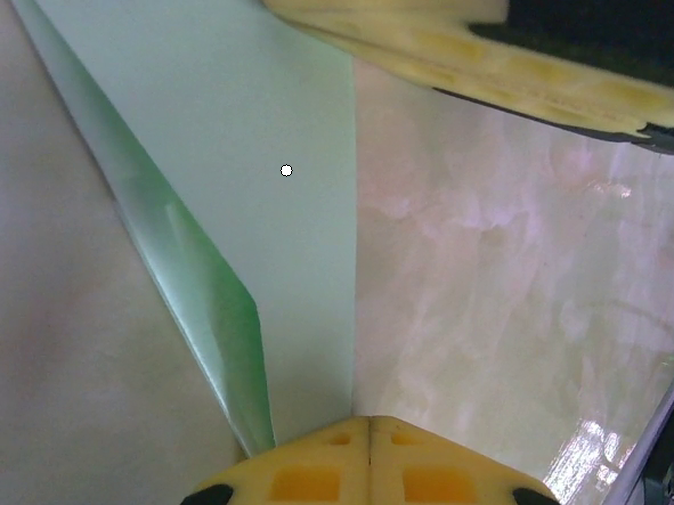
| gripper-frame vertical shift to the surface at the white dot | 51 millimetres up |
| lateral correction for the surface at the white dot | 14 millimetres left |
